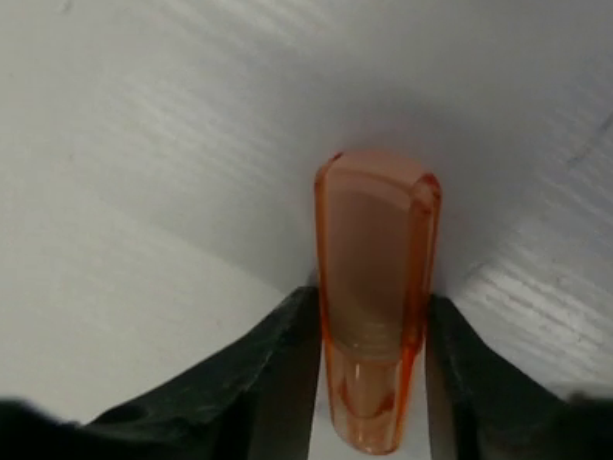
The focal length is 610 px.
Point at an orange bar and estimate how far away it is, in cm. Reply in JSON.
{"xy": [376, 197], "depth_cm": 12.5}
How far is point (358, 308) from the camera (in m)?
0.140
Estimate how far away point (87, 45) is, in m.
0.122
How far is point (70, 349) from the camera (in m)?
0.163
